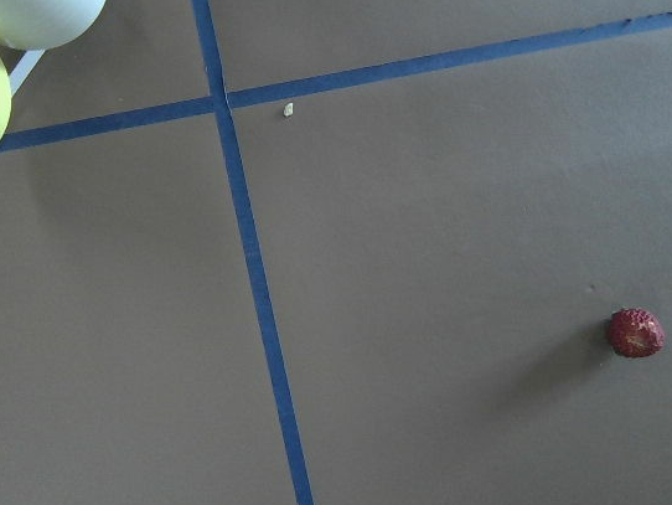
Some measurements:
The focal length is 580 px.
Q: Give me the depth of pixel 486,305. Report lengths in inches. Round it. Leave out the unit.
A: 14
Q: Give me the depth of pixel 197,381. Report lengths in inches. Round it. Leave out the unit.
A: 14
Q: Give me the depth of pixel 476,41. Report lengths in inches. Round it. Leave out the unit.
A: 14
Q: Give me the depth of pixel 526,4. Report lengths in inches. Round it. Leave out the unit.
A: 14
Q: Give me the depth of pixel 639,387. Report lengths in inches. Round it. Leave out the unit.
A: 15
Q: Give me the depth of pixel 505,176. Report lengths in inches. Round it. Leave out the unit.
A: 14
